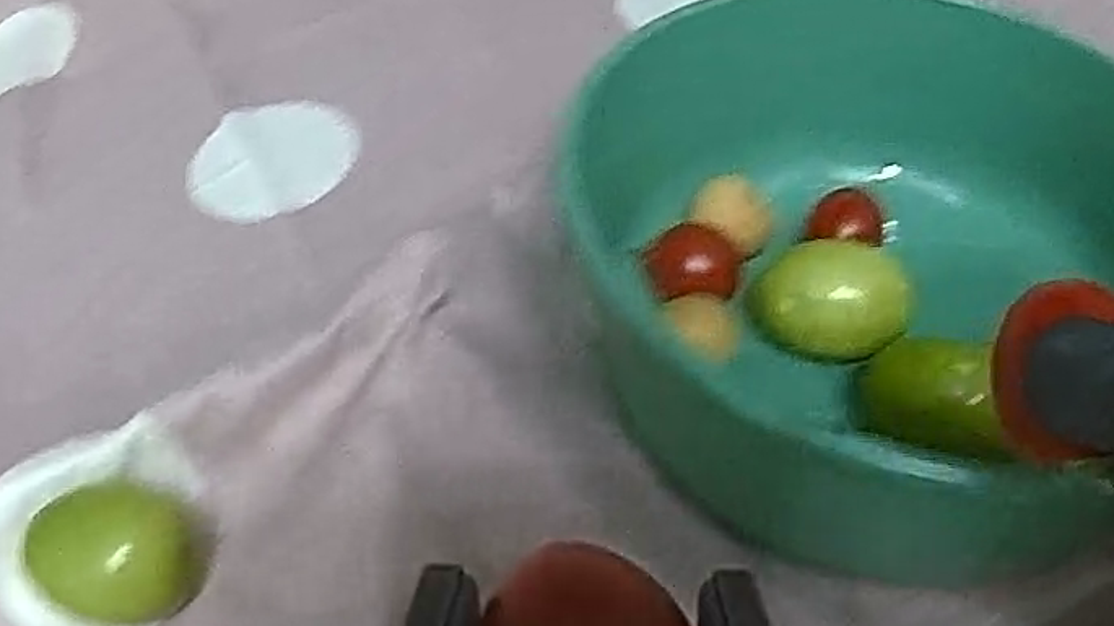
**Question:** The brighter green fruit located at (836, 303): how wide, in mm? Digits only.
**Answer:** 50

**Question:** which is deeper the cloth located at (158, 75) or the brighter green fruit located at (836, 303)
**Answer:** cloth

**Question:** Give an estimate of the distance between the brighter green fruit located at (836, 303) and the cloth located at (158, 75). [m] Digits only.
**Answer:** 0.313

